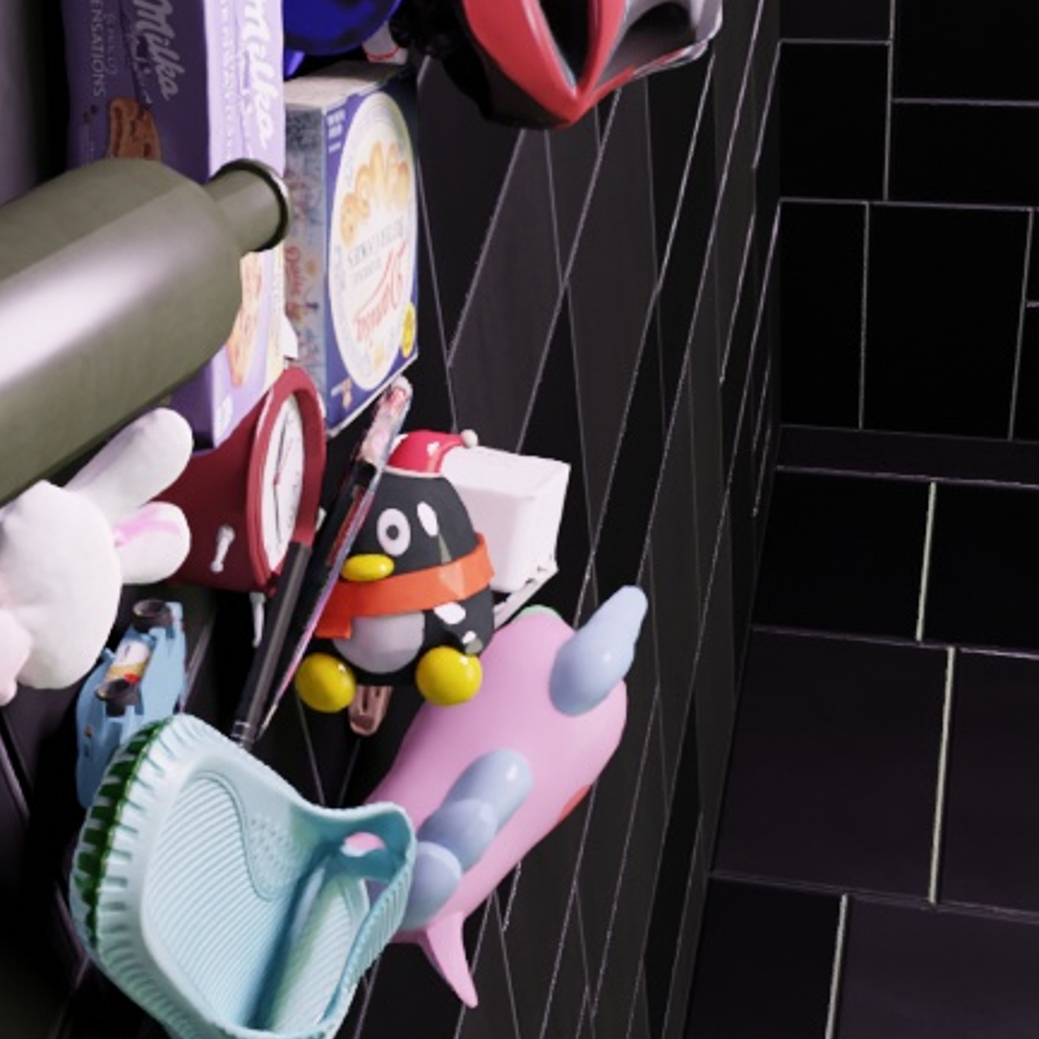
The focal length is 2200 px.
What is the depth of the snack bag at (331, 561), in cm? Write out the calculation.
Opposite edges: (402, 376), (242, 745)
True size ≈ 17.2 cm
Size in the image = √((402 - 242)² + (745 - 376)²) = 402 px
Distance from the camera = focal length · true size / size in the image = 2200 · 17.2 / 402 = 94.1 cm
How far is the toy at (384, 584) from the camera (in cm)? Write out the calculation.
Opposite edges: (470, 443), (352, 727)
True size ≈ 14.5 cm
Size in the image = √((470 - 352)² + (727 - 443)²) = 308 px
Distance from the camera = focal length · true size / size in the image = 2200 · 14.5 / 308 = 103.6 cm
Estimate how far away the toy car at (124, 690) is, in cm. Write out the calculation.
Opposite edges: (183, 612), (75, 784)
True size ≈ 7.4 cm
Size in the image = √((183 - 75)² + (784 - 612)²) = 203 px
Distance from the camera = focal length · true size / size in the image = 2200 · 7.4 / 203 = 80.2 cm
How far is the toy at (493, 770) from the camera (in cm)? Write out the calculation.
Opposite edges: (632, 585), (427, 957)
True size ≈ 21.5 cm
Size in the image = √((632 - 427)² + (957 - 585)²) = 425 px
Distance from the camera = focal length · true size / size in the image = 2200 · 21.5 / 425 = 111.3 cm
